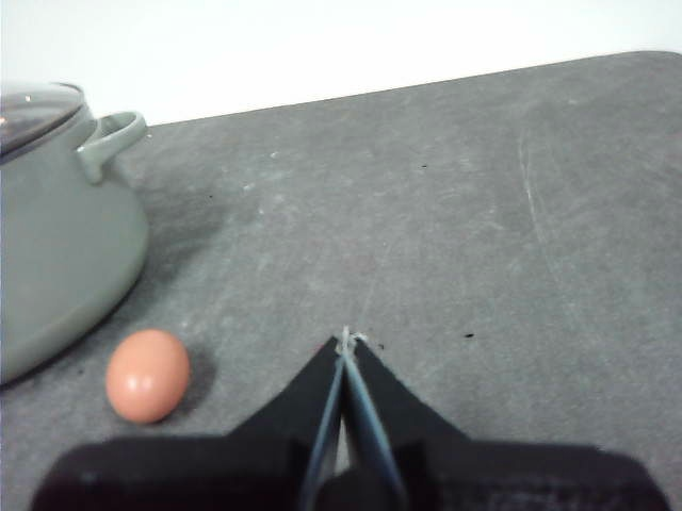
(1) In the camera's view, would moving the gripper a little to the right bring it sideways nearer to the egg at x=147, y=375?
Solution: no
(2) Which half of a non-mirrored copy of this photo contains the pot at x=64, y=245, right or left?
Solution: left
